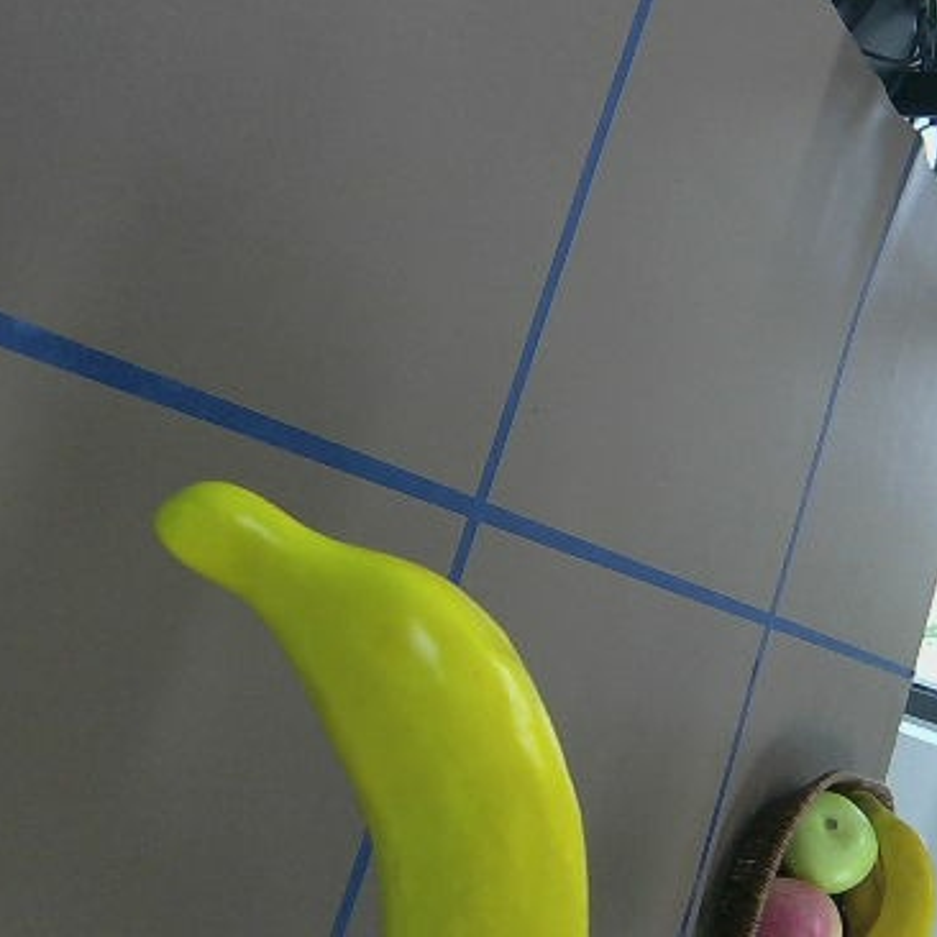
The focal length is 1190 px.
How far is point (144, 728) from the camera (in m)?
0.439
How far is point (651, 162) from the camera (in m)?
0.650
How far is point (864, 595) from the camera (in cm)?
102.1
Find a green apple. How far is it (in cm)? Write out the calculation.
Pixel: (833, 840)
Endpoints: (797, 825), (875, 864)
Span in the image = √((875 − 797)² + (864 − 825)²) = 87 px
Real span ≈ 6.4 cm
Distance from the camera = focal length × real span ÷ span in the image = 1190 × 6.4 ÷ 87 = 87.5 cm
